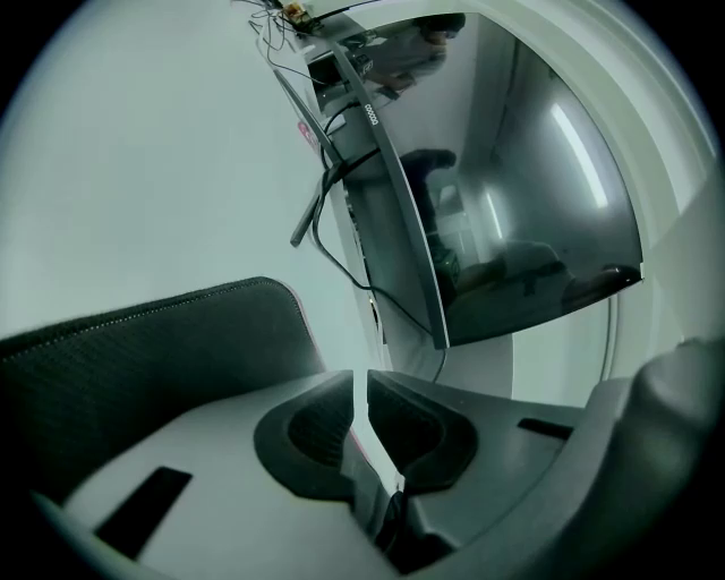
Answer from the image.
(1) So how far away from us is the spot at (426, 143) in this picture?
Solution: Somewhere near 15.4 cm.
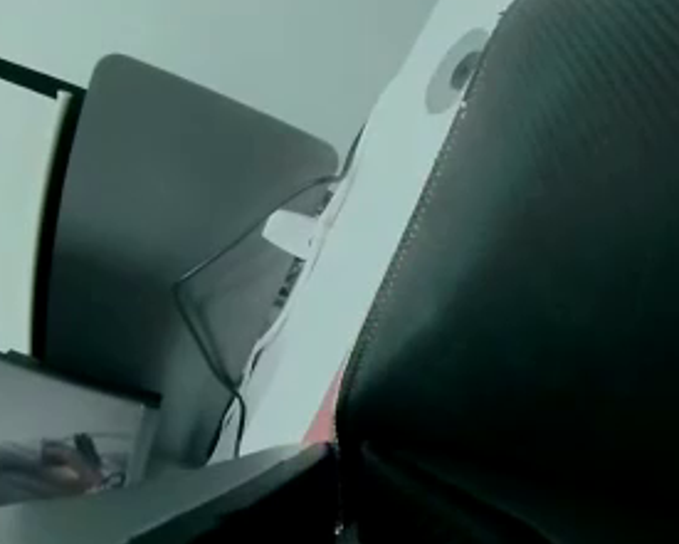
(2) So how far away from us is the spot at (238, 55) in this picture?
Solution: Somewhere near 52.1 cm.
